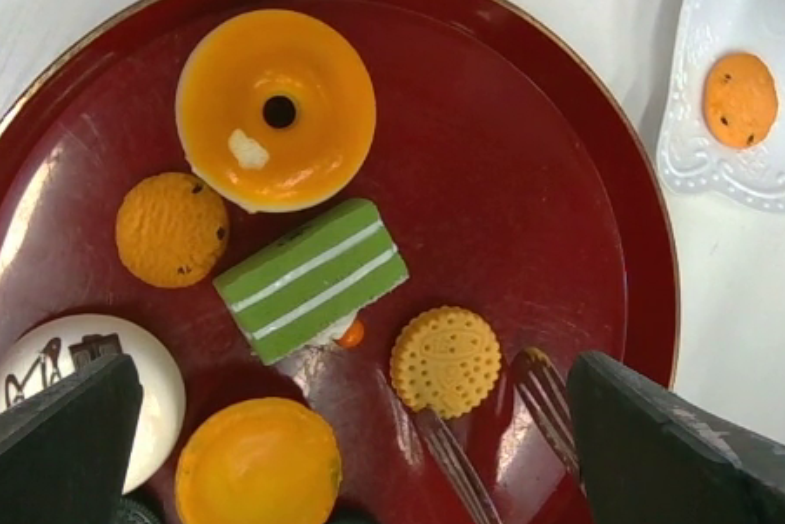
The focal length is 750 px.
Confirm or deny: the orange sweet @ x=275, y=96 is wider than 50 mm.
Yes.
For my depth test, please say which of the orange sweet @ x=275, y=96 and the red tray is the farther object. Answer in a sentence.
Given the orange sweet @ x=275, y=96 and the red tray, the farther one from the lens is the red tray.
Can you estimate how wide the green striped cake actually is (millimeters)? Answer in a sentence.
From the image, the width of the green striped cake is estimated at 39 mm.
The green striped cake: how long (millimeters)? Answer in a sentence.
The actual length of the green striped cake is close to 65 mm.
